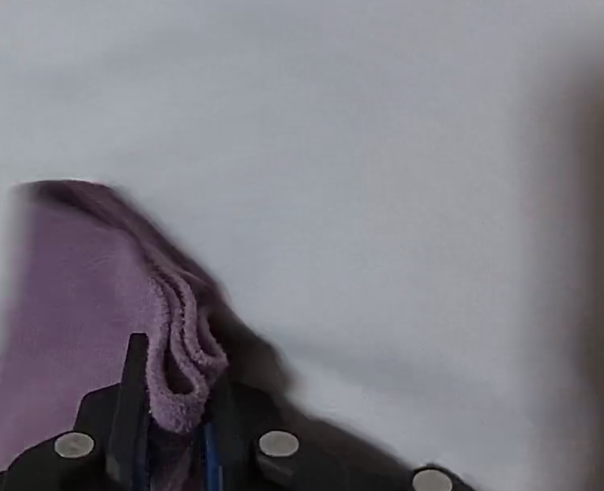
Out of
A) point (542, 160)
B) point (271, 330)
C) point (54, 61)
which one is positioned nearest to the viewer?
point (542, 160)

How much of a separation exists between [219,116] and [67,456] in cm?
10.0

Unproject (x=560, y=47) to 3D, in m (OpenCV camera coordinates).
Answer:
(0.059, -0.040, 0.092)

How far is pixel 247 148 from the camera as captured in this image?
13.5 cm

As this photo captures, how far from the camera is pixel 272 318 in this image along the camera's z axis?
0.133 metres

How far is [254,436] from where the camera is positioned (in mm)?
89

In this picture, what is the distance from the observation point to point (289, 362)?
13.1 cm

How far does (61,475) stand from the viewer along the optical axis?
6.9 cm

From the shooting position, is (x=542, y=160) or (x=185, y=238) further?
(x=185, y=238)

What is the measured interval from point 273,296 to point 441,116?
0.063 meters

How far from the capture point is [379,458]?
119 millimetres

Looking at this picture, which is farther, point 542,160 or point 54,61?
point 54,61

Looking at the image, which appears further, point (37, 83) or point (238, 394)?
point (37, 83)

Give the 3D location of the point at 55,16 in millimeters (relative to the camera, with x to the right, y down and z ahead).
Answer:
(-101, -98, 178)

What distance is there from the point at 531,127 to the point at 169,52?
110mm

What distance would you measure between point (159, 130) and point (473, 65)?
0.098 metres

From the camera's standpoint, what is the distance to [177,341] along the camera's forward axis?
0.119m

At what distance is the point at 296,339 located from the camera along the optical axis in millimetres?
130

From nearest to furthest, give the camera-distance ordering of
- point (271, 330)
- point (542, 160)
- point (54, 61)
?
point (542, 160) < point (271, 330) < point (54, 61)

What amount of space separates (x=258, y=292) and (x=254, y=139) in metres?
0.042

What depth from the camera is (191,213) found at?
14.6 cm

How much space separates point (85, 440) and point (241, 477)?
29 mm

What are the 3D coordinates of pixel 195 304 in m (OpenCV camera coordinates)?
(-0.028, 0.016, 0.130)
